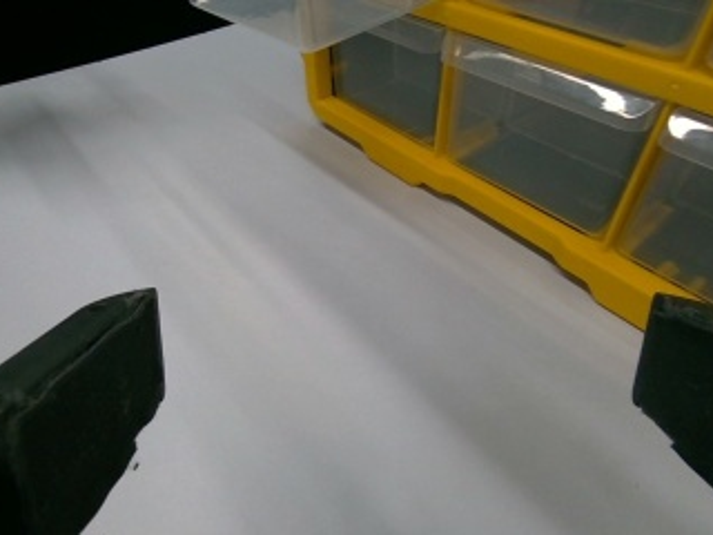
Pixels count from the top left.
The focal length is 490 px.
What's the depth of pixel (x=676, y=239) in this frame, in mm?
Maybe 230 millimetres.
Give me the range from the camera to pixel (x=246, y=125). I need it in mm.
About 411 millimetres from the camera.
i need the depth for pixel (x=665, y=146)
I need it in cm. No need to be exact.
Roughly 21 centimetres.
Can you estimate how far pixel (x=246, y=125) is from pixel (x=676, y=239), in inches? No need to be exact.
It comes to 13 inches.
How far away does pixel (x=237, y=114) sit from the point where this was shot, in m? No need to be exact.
I'd say 0.42 metres.
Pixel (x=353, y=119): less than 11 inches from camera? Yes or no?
No.
